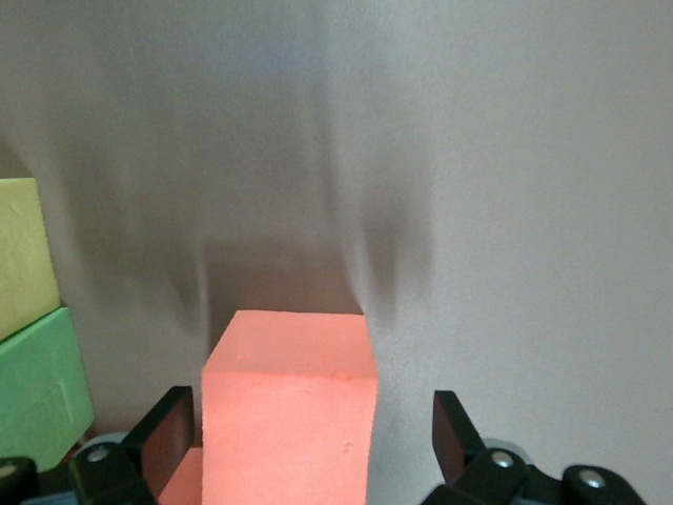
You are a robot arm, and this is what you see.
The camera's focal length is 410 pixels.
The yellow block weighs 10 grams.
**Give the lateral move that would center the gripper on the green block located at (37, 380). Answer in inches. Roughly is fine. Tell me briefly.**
Best guess: 5 inches to the left.

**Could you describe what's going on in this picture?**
A gripper's two black jaws reach in from the bottom edge, spread apart over a plain grey surface. A salmon-pink block stands between them, casting soft shadows behind it. At the left edge, a yellow block and a green block sit next to each other, partly cut off by the frame.

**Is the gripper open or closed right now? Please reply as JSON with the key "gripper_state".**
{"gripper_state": "open"}

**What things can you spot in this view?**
I can see a salmon-pink block, a green block, a yellow block and two black gripper jaws on a grey surface.

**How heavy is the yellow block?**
10 grams

